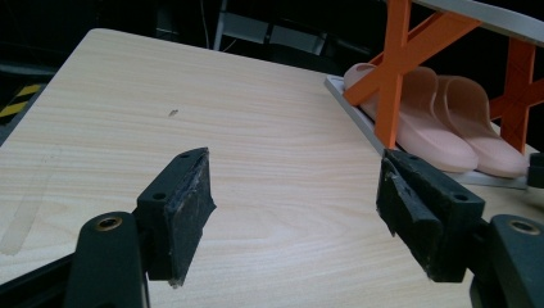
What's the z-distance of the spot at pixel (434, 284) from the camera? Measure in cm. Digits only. 20.3
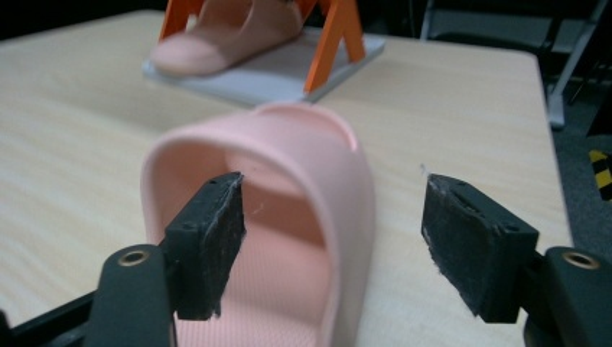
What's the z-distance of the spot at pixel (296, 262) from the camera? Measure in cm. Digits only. 16.8
